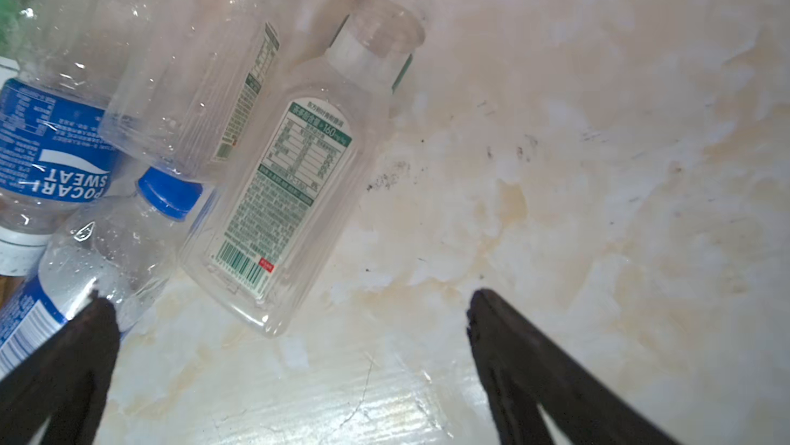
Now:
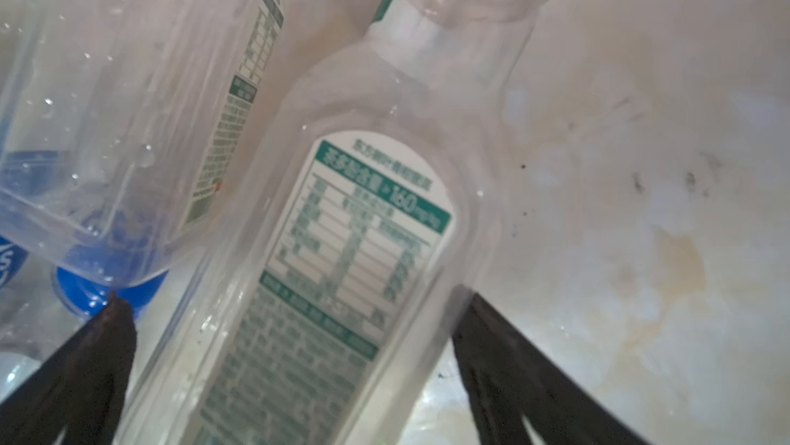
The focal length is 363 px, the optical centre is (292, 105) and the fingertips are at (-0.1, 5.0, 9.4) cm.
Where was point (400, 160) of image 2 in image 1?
[329, 112]
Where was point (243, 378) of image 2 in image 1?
[247, 215]
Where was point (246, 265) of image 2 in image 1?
[251, 163]
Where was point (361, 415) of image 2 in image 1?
[304, 232]
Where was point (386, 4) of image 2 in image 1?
[334, 38]
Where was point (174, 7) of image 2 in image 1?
[220, 34]
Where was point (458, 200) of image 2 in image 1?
[355, 132]
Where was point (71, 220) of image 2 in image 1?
[160, 142]
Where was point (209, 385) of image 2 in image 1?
[229, 220]
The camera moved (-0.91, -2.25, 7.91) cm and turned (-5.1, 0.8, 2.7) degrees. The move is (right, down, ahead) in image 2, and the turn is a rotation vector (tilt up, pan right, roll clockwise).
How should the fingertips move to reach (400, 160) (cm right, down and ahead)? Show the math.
Match in image 1: (329, 112)
Lens distortion: small
Corrected for the turn = (329, 112) rotated by (5.1, -0.8, -2.7) degrees = (323, 78)
Parallax in y = 78 - 160 = -82 px
Pixels from centre = 78 - 105 = -27 px
Depth = (focal length * move down - pixels from centre * move ahead) / parallax = (363 * (-2.25) - (-27) * 7.91) / (-82) = (-816.75 - (-213.57)) / (-82) = -603.18 / (-82) = 7.4 cm
Right of the camera = (x - centre x) * depth / focal length = (400 - 292) * 7.4 / 363 = 2.2 cm
Down from the camera = (y - centre y) * depth / focal length = (160 - 105) * 7.4 / 363 = 1.1 cm
From the fingertips = (right, down, depth) - fingertips = (2.2, 1.1, 7.4) - (-0.1, 5.0, 9.4) = (2.3, -3.9, -2.0) cm
Between the fingers? no
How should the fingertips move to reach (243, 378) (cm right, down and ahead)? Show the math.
Match in image 1: (247, 215)
Lens distortion: small
Corrected for the turn = (247, 215) rotated by (5.1, -0.8, -2.7) degrees = (247, 183)
Parallax in y = 183 - 378 = -195 px
Pixels from centre = 183 - 105 = 78 px
Depth = (focal length * move down - pixels from centre * move ahead) / parallax = (363 * (-2.25) - 78 * 7.91) / (-195) = (-816.75 - 616.98) / (-195) = -1433.73 / (-195) = 7.4 cm
Right of the camera ≈ -1.0 cm
Down from the camera ≈ 5.2 cm
From the fingertips = (right, down, depth) - fingertips = (-1.0, 5.2, 7.4) - (-0.1, 5.0, 9.4) = (-0.9, 0.2, -2.0) cm
Between the fingers? yes
